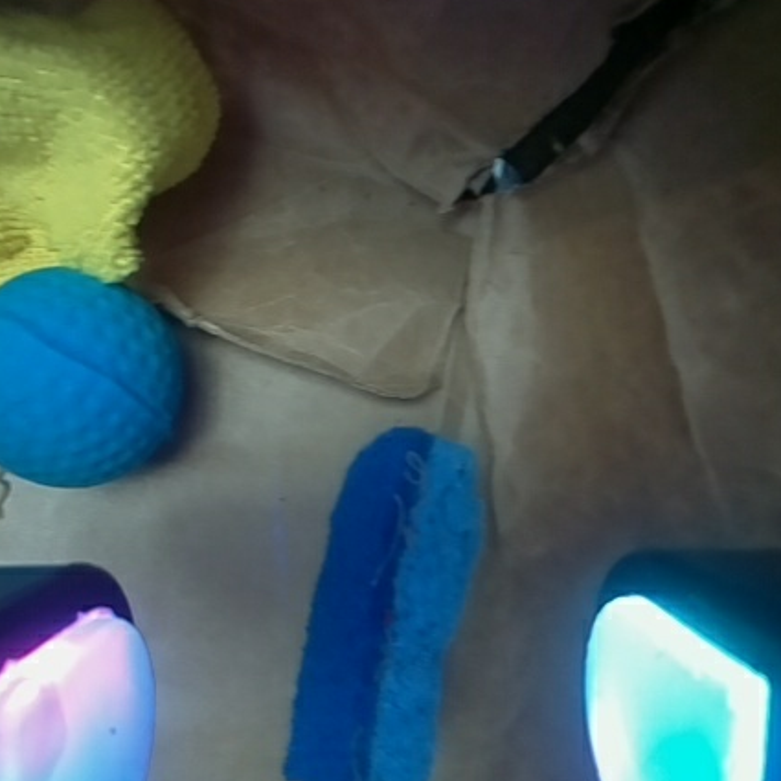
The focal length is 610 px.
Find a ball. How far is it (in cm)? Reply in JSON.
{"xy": [65, 373], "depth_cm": 9.6}
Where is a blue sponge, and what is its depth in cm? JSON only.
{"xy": [407, 520], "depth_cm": 11.4}
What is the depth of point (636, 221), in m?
0.093
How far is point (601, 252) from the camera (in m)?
0.105
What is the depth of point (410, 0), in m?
0.099
